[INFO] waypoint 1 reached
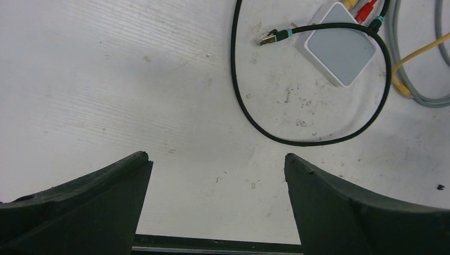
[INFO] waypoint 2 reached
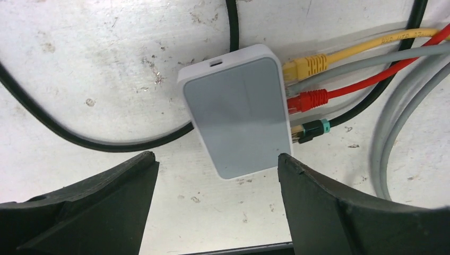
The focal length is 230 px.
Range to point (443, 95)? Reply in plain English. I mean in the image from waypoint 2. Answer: Looks like 201 millimeters.
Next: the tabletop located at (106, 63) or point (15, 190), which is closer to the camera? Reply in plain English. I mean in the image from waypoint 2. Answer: The tabletop located at (106, 63) sits closer.
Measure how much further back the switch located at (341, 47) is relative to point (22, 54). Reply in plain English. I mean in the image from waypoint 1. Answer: About 77 millimeters.
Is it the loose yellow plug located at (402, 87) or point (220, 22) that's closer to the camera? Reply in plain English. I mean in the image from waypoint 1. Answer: That would be point (220, 22).
